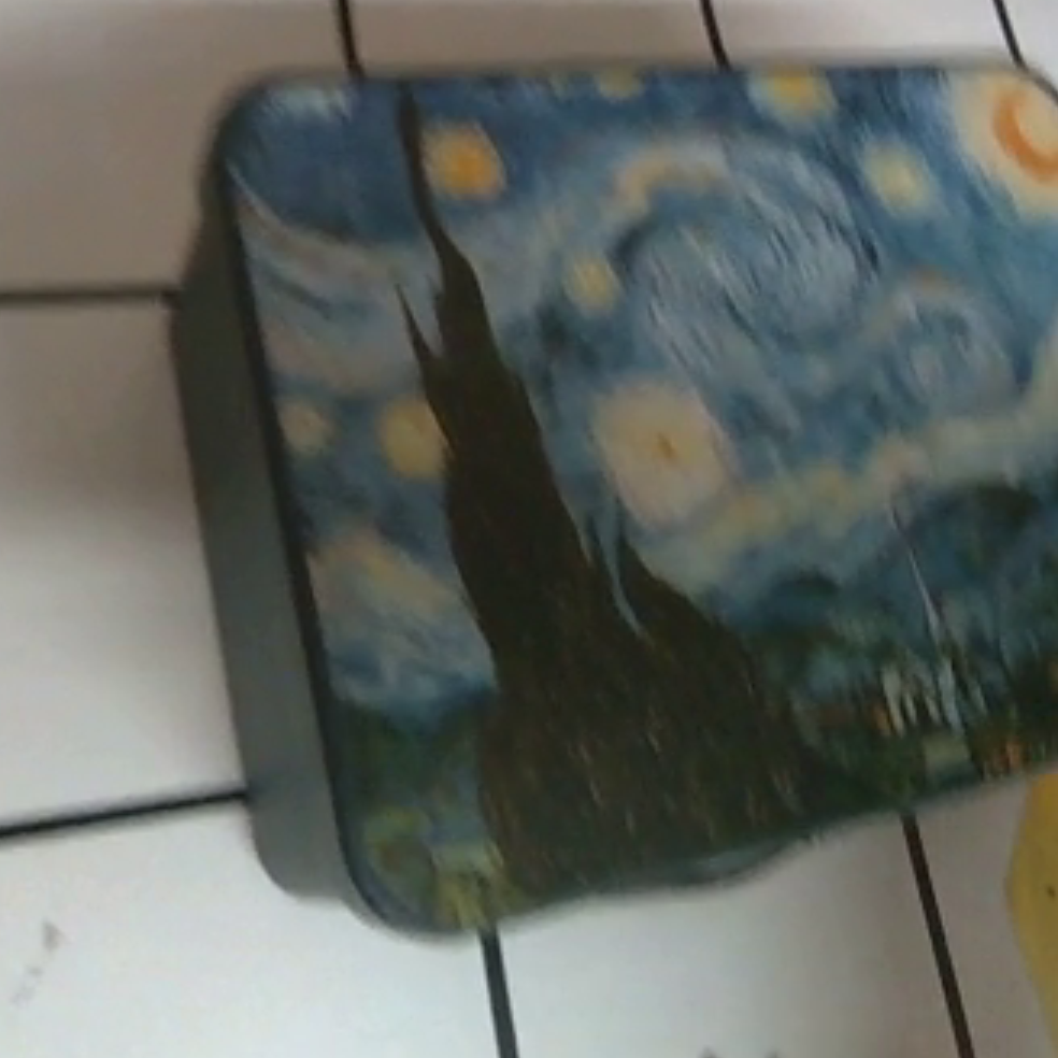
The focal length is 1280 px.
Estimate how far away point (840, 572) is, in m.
0.20
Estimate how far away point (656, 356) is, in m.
0.20
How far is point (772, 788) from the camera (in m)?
0.18
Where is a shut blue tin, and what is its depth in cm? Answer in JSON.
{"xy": [737, 459], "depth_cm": 19.8}
